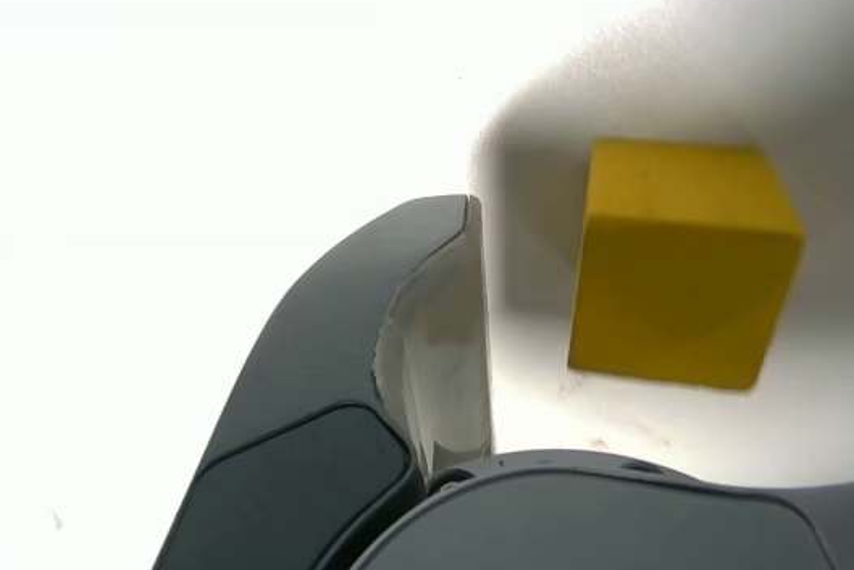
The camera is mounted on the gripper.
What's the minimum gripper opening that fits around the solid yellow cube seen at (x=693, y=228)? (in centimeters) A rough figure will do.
4 cm.
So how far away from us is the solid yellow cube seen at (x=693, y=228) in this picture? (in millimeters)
118 mm.
